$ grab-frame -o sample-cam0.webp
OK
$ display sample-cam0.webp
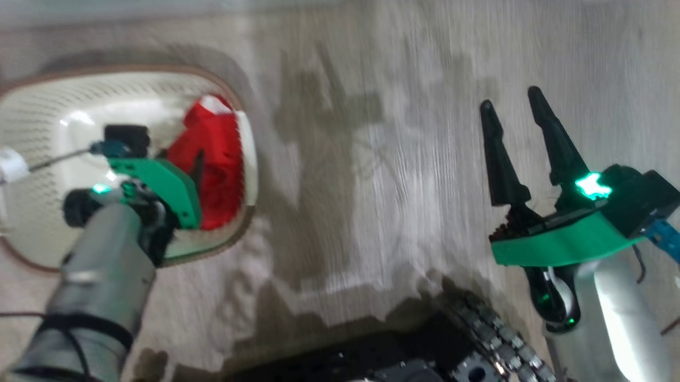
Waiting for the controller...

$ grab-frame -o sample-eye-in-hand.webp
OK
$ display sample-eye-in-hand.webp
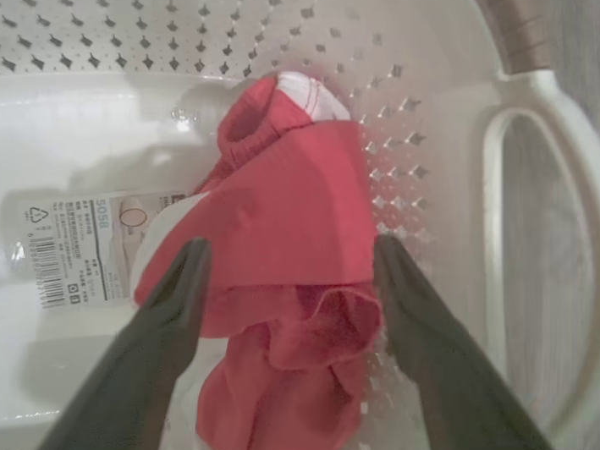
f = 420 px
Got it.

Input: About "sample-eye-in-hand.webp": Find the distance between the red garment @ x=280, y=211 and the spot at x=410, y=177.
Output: 53 mm.
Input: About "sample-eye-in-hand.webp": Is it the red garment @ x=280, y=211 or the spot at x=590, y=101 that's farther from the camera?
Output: The spot at x=590, y=101.
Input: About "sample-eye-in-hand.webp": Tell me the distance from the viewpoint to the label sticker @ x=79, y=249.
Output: 240 mm.
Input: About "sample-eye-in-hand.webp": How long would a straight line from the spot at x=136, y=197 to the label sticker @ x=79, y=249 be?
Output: 43 mm.
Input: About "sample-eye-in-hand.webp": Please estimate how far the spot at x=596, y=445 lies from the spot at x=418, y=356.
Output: 443 mm.
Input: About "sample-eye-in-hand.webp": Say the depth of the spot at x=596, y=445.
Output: 391 mm.
